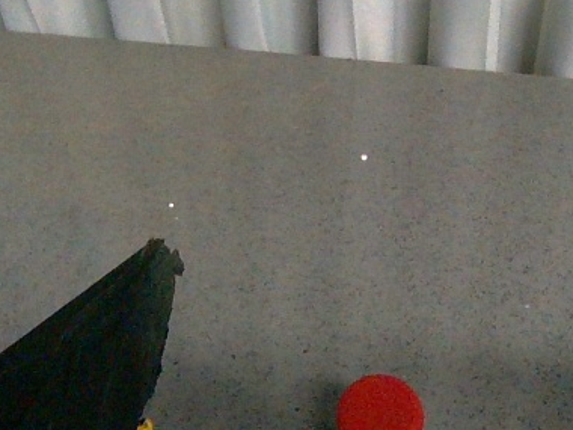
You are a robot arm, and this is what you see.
The red-capped push button at column 380, row 418 sits 7.2 in from the gripper's fingertips.
